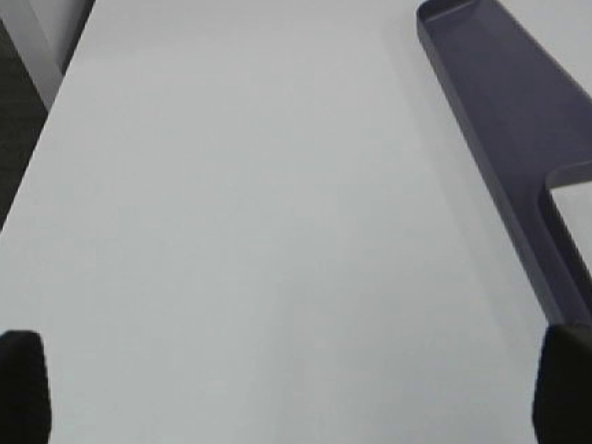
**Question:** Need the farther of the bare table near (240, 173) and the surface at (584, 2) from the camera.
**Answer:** the surface at (584, 2)

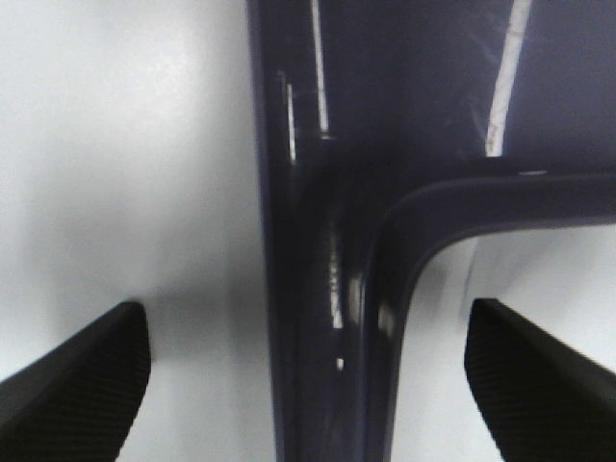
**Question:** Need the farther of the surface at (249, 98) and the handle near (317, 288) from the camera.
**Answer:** the handle near (317, 288)

